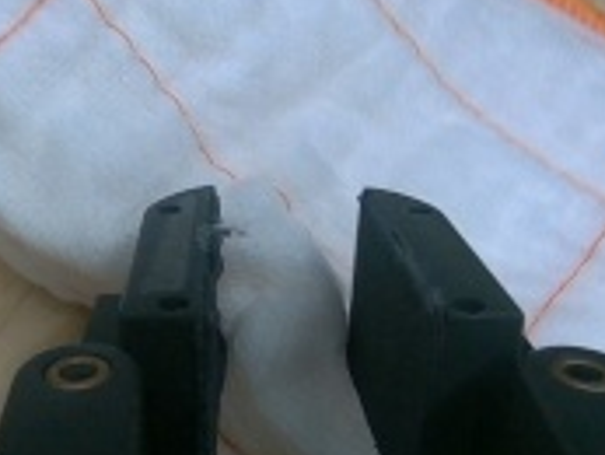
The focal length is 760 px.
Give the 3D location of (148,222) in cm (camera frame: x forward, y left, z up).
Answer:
(8.5, 1.8, 0.1)

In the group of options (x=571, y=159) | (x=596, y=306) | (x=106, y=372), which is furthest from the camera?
(x=571, y=159)

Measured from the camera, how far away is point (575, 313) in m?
0.120

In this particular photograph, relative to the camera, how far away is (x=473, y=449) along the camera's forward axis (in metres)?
0.076

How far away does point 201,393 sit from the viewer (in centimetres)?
7.3

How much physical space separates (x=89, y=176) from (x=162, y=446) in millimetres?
36

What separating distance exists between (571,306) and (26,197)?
0.083 meters

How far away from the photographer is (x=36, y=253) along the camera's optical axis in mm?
95

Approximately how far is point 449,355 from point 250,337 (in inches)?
1.00

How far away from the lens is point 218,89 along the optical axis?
110mm

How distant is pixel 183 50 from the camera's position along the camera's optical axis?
0.107 meters

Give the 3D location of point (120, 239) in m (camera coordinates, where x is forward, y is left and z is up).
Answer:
(0.093, 0.023, -0.002)

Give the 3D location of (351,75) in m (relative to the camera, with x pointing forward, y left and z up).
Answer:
(0.131, -0.008, 0.026)

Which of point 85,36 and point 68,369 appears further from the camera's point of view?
point 85,36

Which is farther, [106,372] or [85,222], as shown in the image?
[85,222]

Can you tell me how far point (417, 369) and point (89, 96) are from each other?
5.3 centimetres

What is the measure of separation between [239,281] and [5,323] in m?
0.048

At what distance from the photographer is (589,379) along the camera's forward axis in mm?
73

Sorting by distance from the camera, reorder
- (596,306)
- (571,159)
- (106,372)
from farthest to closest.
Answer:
(571,159) → (596,306) → (106,372)

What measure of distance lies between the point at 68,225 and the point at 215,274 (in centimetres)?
2.0

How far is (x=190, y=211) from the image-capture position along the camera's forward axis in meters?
0.087

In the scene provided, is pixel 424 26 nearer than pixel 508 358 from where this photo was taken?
No

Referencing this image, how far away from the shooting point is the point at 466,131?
0.147 m
